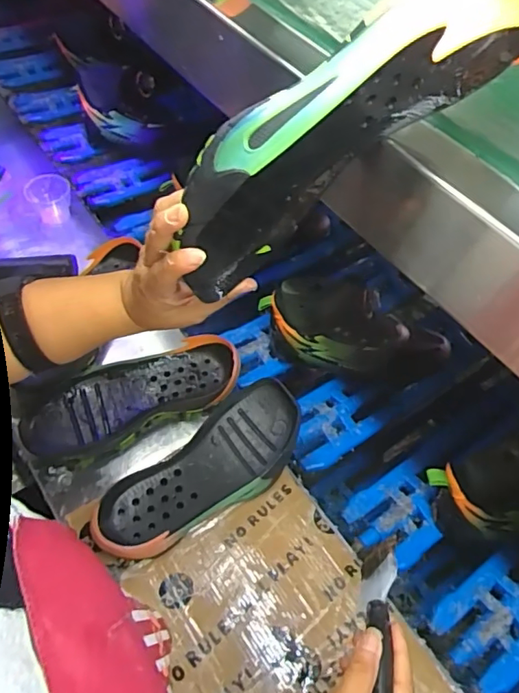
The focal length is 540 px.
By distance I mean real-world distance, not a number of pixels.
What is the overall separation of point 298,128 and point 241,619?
44.8 centimetres

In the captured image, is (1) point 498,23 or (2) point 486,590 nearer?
(1) point 498,23

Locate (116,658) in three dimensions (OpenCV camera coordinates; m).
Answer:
(-0.081, 0.176, 0.307)

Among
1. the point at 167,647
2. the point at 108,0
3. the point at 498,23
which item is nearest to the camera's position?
the point at 498,23

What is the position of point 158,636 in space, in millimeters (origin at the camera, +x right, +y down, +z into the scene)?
(-73, 210, 395)

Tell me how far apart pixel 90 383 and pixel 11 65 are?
0.860 meters

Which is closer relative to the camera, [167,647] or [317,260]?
[167,647]

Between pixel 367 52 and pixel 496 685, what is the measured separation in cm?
59.3

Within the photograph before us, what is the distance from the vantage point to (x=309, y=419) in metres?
0.695

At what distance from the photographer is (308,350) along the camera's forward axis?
697 mm

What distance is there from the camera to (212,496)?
57.5 centimetres

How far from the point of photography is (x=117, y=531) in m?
0.547

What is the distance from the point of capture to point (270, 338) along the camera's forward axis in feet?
2.492

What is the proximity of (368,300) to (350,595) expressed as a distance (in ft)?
1.084

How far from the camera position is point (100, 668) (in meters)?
0.294

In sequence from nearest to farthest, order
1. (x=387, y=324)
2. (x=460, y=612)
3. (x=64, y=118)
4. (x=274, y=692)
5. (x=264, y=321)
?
(x=274, y=692) → (x=460, y=612) → (x=387, y=324) → (x=264, y=321) → (x=64, y=118)

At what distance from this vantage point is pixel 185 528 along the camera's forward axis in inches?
21.92

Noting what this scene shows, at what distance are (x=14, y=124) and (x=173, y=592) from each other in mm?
1038

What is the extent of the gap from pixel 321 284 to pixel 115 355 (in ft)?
0.898

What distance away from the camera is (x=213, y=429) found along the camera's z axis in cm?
61.4

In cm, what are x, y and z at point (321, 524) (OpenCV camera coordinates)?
(6.7, 19.1, 58.5)

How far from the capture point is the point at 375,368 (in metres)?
0.722

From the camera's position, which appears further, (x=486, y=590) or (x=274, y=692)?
(x=486, y=590)
